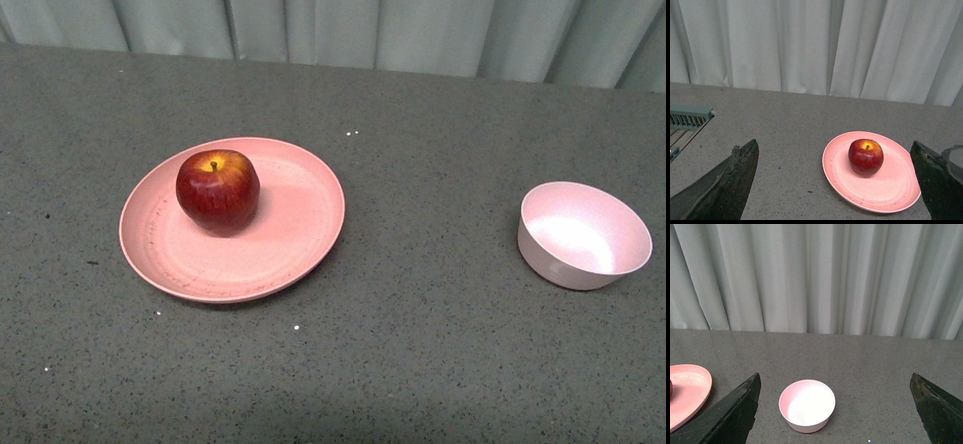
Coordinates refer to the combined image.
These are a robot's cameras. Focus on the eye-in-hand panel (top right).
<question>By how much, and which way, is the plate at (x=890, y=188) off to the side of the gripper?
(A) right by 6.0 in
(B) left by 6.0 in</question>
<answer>A</answer>
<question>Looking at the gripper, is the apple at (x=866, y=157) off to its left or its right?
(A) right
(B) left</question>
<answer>A</answer>
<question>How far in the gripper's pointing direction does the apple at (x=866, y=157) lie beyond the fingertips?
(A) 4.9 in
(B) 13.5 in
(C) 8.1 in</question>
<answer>C</answer>
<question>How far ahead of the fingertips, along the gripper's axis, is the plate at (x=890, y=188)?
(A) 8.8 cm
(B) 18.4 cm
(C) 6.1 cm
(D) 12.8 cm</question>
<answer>B</answer>
